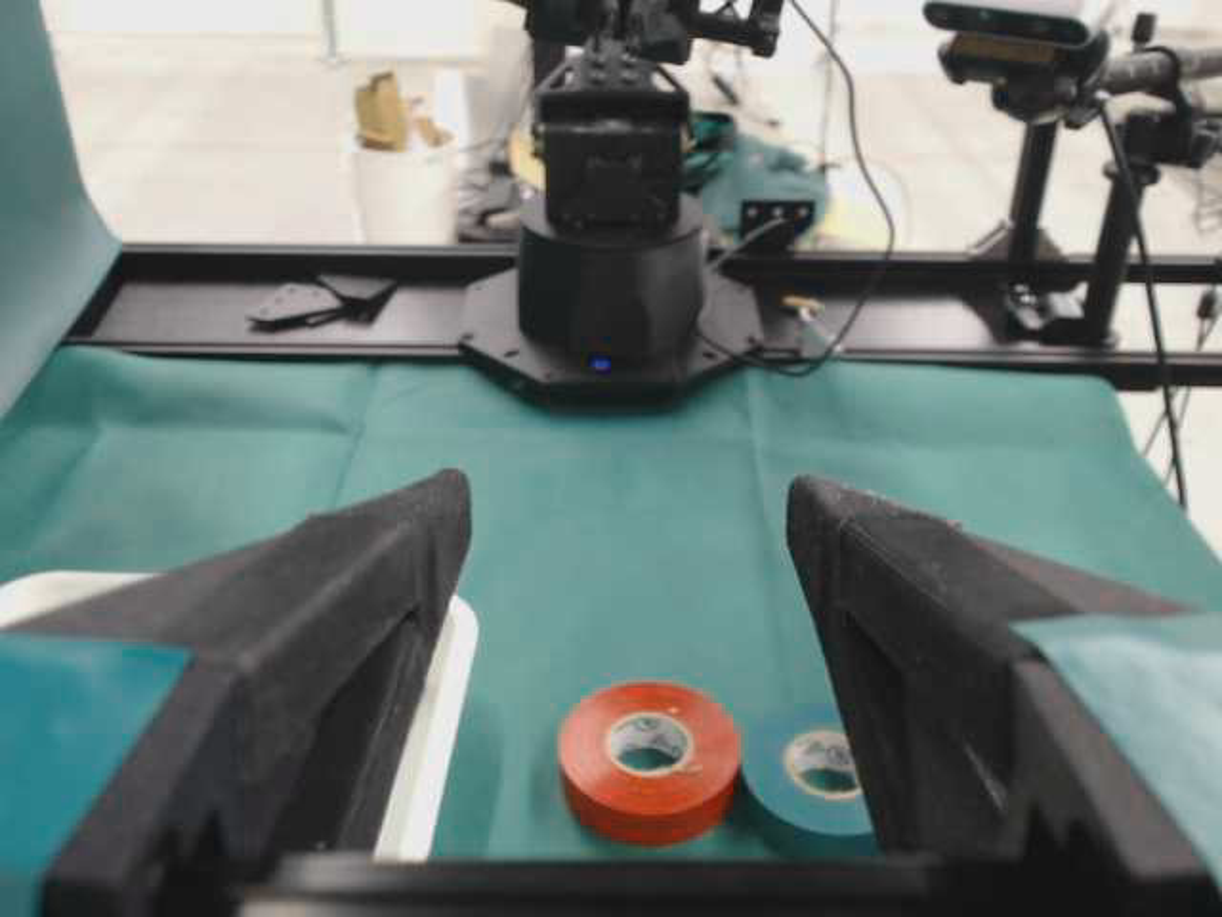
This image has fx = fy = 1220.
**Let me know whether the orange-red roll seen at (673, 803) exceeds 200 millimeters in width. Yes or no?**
No.

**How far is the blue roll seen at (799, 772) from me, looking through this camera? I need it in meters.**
It's 0.493 meters away.

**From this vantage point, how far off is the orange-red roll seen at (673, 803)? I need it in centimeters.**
It's about 46.5 centimeters away.

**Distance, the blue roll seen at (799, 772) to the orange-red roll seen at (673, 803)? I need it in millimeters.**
60 millimeters or so.

